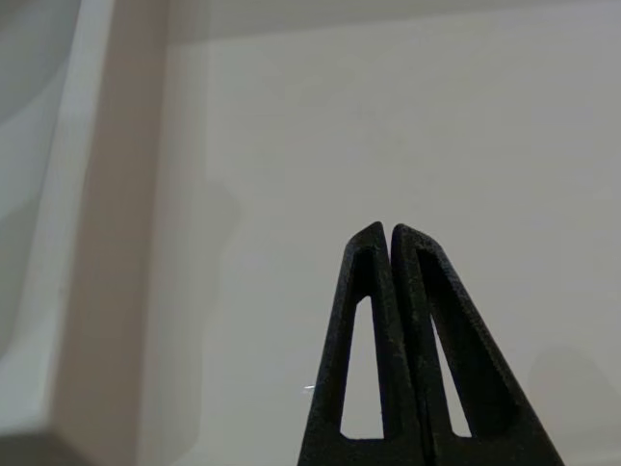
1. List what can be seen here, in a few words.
black gripper fingers, pale surface, raised pale edge
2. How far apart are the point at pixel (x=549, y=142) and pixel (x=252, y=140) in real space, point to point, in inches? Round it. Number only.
5
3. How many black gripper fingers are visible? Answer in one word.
Two
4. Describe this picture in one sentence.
A black two-fingered gripper with its tips together is in front of a plain, pale surface with a raised edge along the left side.
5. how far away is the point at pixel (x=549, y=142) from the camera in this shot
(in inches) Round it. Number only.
11
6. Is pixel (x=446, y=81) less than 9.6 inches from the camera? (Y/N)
N
